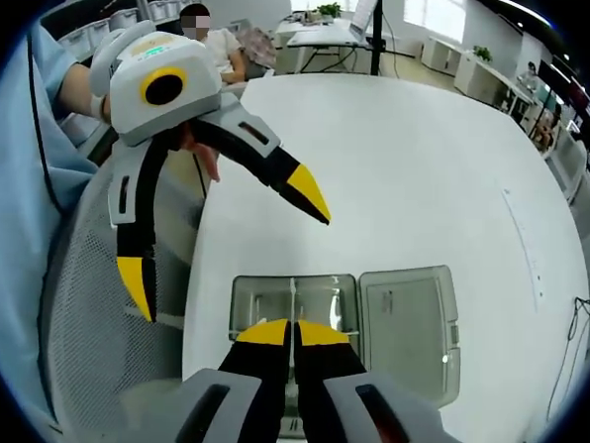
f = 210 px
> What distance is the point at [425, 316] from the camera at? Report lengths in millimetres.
170 millimetres
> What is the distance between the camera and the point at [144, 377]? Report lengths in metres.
0.162 metres
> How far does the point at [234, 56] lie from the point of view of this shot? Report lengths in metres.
0.966 metres
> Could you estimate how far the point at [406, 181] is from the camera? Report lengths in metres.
0.291 metres
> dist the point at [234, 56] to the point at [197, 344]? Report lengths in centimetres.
142.3 centimetres
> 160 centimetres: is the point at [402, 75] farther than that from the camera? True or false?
true
